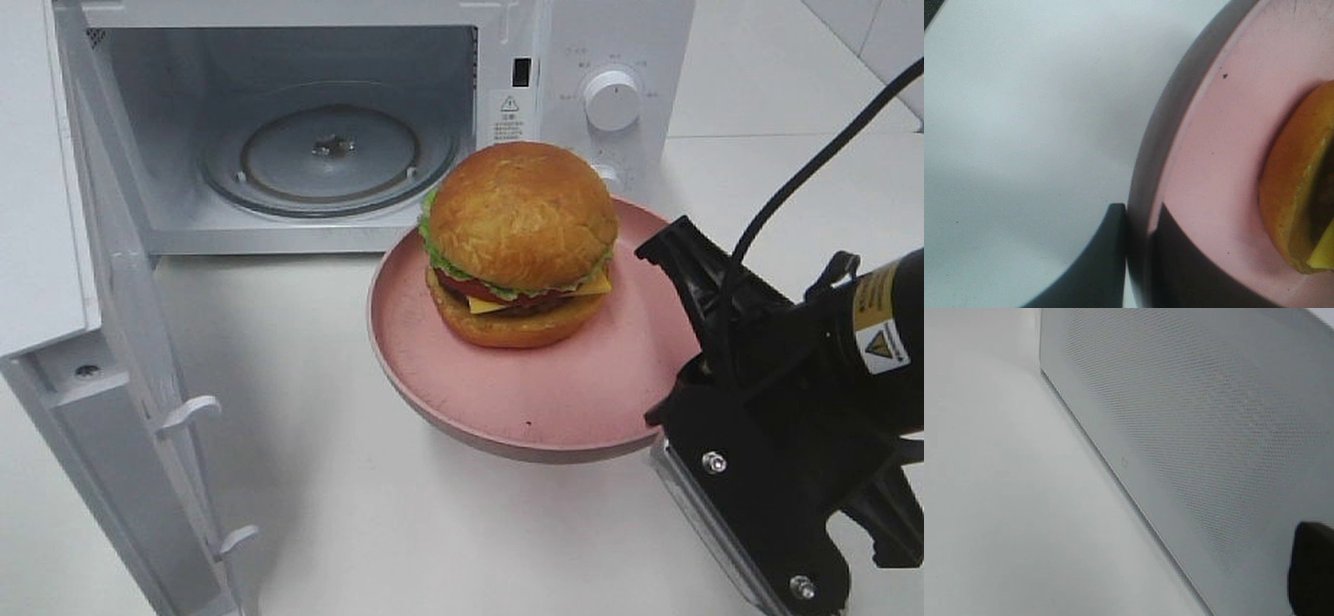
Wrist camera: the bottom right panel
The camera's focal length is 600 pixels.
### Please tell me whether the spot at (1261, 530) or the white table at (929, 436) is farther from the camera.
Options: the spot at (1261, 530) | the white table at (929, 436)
the white table at (929, 436)

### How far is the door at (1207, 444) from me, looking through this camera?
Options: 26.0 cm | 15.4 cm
26.0 cm

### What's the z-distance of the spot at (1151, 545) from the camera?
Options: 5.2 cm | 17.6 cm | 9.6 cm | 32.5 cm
32.5 cm

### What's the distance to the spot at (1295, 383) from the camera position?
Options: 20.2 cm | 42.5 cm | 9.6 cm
20.2 cm

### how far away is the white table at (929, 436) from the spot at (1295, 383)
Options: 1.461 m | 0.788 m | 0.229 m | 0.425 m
0.229 m

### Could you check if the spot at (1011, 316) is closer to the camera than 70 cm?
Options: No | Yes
Yes

